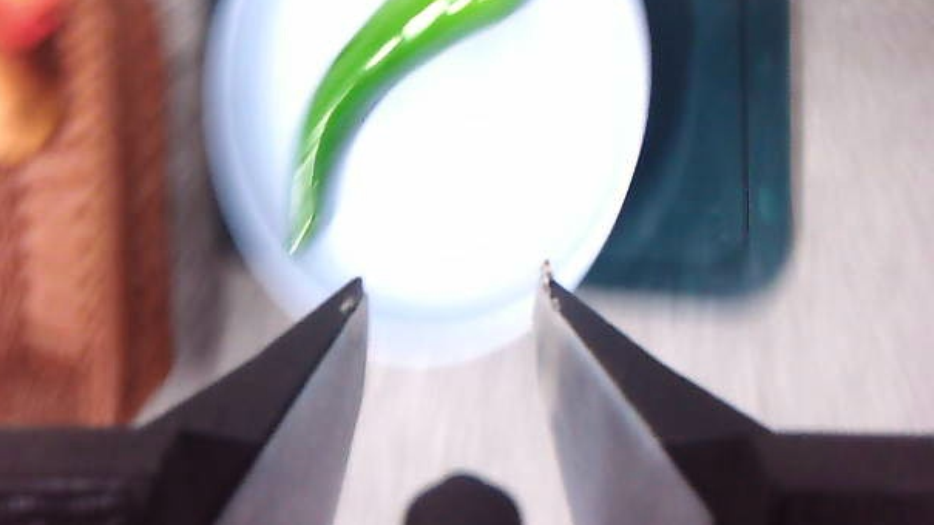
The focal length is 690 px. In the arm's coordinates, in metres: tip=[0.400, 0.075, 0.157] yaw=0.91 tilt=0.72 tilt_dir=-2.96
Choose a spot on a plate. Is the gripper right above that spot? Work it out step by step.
Plate: pixel (490, 167)
Spot straight below the gripper: (674, 277)
Error right in the picture ≈ -0.069 m
Error up in the picture ≈ 0.040 m
Picture right, in the arm's axes = (cos(yaw), sin(yaw)) = (cos(0.91), sin(0.91)) = (0.614, 0.790)
Picture up, in the arm's axes = (-sin(yaw), cos(yaw)) = (-0.790, 0.614)
Move = error right × picture right + error up × picture up = -0.069 × (0.614, 0.790) + 0.040 × (-0.790, 0.614) = (-0.074, -0.030) m
Target = tip + move = (0.400, 0.075) + (-0.074, -0.030) = (0.326, 0.045) m
Length of the move = √((-0.074)² + (-0.030)²) = 0.080 m
Lined up (within 0.02 m)? 0.080 ≥ 0.02, so no
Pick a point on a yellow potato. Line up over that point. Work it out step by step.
Yellow potato: pixel (2, 102)
Spot straight below the gripper: (674, 277)
Error right in the picture ≈ -0.349 m
Error up in the picture ≈ 0.081 m
Picture right, in the arm's axes = (cos(yaw), sin(yaw)) = (cos(0.91), sin(0.91)) = (0.614, 0.790)
Picture up, in the arm's axes = (-sin(yaw), cos(yaw)) = (-0.790, 0.614)
Move = error right × picture right + error up × picture up = -0.349 × (0.614, 0.790) + 0.081 × (-0.790, 0.614) = (-0.278, -0.226) m
Target = tip + move = (0.400, 0.075) + (-0.278, -0.226) = (0.122, -0.151) m
Length of the move = √((-0.278)² + (-0.226)²) = 0.358 m
Lined up already (within 0.02 m)? 0.358 ≥ 0.02, so no
